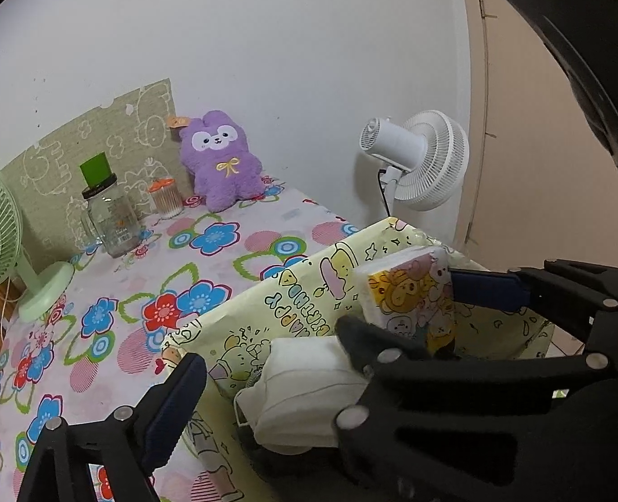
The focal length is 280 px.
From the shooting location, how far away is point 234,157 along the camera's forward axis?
1.589 feet

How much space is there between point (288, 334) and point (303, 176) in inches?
23.62

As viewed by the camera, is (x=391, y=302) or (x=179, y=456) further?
(x=179, y=456)

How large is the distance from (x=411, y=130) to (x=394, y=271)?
2.260ft

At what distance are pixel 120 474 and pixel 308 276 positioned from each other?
0.15 metres

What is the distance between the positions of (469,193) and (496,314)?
44.36 inches

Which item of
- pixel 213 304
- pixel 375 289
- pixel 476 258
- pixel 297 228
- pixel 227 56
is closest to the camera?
pixel 375 289

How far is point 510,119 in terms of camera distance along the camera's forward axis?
734mm

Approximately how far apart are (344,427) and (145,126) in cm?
61.9

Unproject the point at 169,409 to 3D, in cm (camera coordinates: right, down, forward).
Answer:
(-4.5, 5.0, 7.0)

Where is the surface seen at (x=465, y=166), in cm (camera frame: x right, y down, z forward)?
(36.8, -21.0, 56.4)

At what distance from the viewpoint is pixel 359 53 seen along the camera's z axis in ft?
2.02

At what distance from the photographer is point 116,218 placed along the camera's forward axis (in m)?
0.39

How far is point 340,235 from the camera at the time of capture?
0.38 meters

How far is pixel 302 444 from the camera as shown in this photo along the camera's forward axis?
99mm

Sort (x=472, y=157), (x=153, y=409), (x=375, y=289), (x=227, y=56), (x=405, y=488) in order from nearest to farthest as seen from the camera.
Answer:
(x=405, y=488) → (x=153, y=409) → (x=375, y=289) → (x=227, y=56) → (x=472, y=157)

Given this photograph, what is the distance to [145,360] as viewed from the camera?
24.0cm

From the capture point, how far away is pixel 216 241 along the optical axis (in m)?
0.41

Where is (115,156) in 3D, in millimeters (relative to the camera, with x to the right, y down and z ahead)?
(-401, -210, 455)

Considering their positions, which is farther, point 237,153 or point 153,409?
point 237,153

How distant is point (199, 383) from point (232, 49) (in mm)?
638

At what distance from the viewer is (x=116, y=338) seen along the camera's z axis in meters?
0.27

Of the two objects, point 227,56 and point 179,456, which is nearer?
point 179,456
